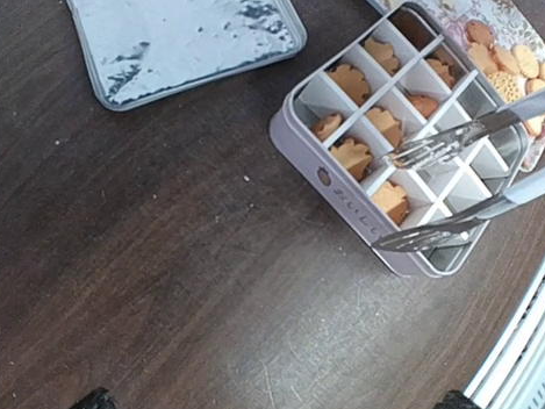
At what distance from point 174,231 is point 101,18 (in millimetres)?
197

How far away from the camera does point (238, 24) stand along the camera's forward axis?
0.321m

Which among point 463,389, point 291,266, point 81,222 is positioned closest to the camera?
point 81,222

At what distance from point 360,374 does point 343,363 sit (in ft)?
0.066

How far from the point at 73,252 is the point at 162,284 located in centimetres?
7.1

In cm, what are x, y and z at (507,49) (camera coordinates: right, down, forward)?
(27.2, -18.2, 37.7)

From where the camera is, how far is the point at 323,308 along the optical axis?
301mm

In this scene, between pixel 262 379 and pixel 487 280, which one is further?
pixel 487 280

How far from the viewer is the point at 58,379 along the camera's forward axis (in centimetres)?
24.3

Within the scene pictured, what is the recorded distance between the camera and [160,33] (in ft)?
0.993

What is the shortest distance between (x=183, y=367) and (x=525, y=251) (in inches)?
14.29

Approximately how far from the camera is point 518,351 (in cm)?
34.4

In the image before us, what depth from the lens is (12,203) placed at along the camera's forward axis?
0.255 metres

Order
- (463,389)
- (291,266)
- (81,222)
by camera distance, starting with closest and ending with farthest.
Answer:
(81,222) < (291,266) < (463,389)

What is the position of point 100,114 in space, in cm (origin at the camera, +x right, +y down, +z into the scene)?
(-13.5, -7.1, 28.2)

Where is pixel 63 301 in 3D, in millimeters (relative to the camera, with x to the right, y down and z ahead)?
(-154, 70, 254)

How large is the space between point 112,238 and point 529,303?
41.6 centimetres

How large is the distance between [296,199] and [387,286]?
10.7 centimetres

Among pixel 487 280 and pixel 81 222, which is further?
pixel 487 280

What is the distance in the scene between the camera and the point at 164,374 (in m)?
0.264

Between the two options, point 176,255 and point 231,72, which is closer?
point 176,255

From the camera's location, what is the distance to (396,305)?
31.7 cm

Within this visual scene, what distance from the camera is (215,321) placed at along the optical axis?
0.917ft
